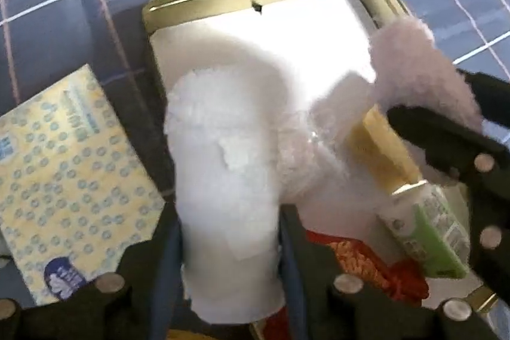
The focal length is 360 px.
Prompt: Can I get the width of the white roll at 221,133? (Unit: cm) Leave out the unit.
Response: 3.2

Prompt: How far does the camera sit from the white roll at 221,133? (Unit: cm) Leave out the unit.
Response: 10.4

